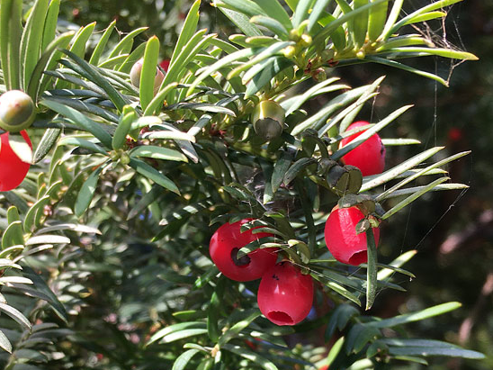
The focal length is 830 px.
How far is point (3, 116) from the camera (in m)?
0.130
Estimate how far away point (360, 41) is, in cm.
14.3
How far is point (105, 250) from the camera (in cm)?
22.5
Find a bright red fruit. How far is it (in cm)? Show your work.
Location: (231, 248)
Edges: (213, 233), (265, 271)
Apparent span = sqrt((265 - 213)^2 + (271 - 233)^2) = 64 px
Real span ≈ 1.2 cm
Depth = focal length * real span / apparent span = 830 * 1.2 / 64 = 15.6 cm
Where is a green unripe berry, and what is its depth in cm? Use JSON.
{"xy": [14, 111], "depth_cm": 13.0}
